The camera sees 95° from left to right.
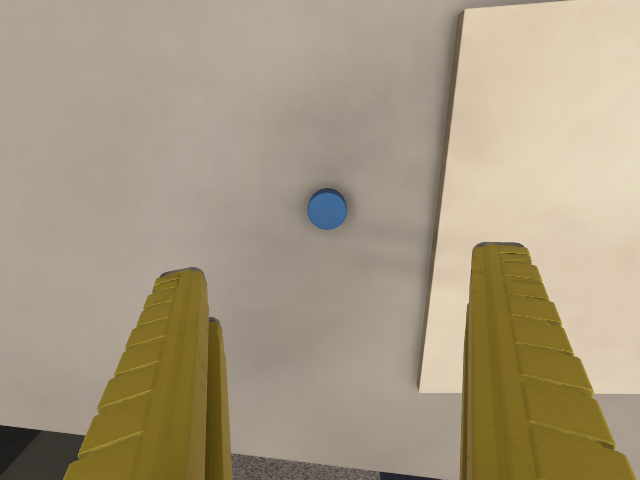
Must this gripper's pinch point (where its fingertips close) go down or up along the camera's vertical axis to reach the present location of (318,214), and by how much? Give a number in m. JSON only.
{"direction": "up", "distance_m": 0.048}

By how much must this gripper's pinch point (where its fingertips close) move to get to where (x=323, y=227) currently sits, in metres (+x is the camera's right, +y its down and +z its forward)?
(-0.005, -0.037, 0.110)

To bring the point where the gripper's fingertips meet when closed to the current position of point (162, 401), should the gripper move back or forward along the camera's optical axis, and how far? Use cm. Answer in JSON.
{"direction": "back", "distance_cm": 7.3}

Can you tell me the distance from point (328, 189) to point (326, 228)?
34 mm

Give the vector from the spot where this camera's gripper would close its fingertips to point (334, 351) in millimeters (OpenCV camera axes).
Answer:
(9, 101, 189)

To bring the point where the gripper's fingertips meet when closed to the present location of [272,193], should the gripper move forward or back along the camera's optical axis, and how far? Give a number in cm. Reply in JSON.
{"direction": "forward", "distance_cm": 11.6}

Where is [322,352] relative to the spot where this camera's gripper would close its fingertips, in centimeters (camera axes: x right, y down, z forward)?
(-0.5, 10.3, 19.0)

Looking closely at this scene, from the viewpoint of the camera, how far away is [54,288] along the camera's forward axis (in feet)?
1.03

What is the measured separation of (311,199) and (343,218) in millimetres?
32

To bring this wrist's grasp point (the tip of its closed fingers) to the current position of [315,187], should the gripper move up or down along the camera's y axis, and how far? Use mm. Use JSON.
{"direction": "up", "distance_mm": 72}

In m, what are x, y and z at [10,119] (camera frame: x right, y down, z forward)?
(-0.259, -0.101, 0.245)

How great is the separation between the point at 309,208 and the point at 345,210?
0.03m

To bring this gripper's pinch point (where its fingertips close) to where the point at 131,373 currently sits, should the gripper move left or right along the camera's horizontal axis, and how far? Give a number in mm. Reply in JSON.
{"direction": "left", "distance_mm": 60}

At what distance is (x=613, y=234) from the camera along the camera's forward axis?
248 millimetres

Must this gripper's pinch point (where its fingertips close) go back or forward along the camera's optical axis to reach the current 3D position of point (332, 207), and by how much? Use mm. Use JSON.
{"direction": "forward", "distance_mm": 103}

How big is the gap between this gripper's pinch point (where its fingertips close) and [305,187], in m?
0.14

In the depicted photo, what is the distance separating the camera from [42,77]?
230 mm

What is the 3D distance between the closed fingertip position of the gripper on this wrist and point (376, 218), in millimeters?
136

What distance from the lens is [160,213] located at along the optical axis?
0.896 feet

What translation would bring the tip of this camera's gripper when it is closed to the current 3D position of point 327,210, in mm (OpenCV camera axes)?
(-1, -51, 104)
